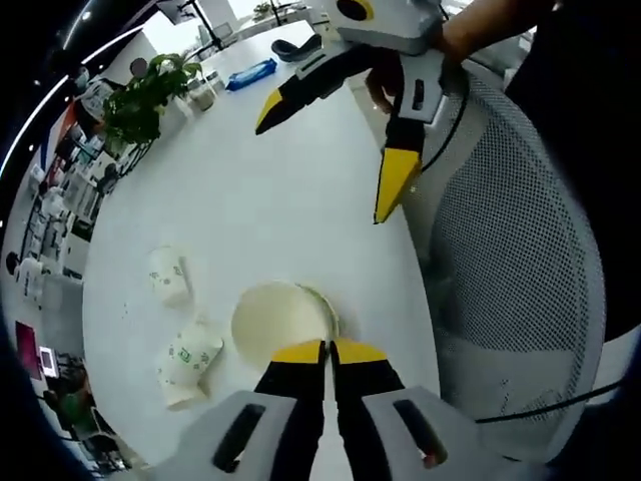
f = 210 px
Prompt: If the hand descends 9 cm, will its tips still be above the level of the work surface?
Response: yes

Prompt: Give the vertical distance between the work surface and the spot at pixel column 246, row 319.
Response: 12.2 cm

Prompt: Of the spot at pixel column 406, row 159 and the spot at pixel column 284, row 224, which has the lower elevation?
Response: the spot at pixel column 284, row 224

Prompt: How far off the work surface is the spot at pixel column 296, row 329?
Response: 12.1 cm

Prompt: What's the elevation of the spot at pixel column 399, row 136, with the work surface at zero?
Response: 15.6 cm

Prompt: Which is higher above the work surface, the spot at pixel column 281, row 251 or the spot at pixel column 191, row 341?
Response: the spot at pixel column 191, row 341

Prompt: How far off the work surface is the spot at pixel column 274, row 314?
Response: 12.2 cm

